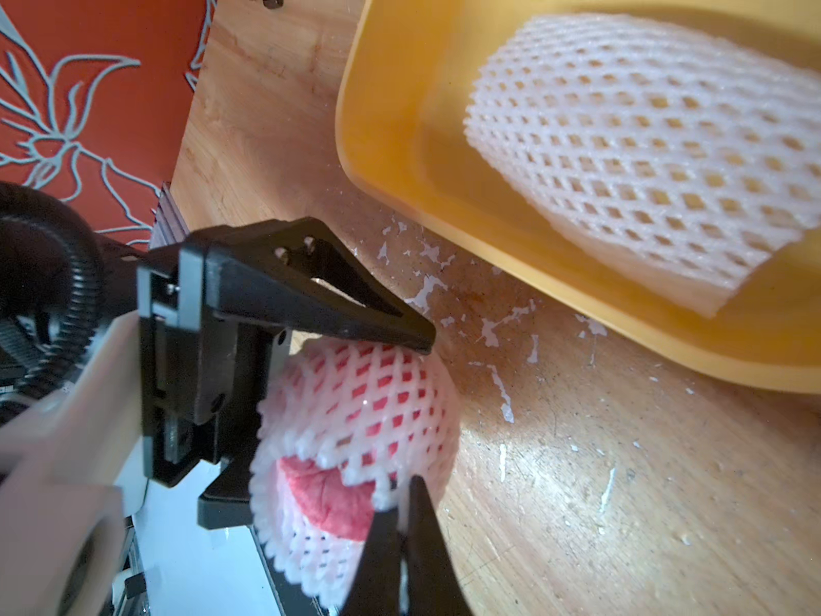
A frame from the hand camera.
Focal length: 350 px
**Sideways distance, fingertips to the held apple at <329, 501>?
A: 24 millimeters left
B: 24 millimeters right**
A

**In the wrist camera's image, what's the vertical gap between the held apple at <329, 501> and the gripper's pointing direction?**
11 millimeters down

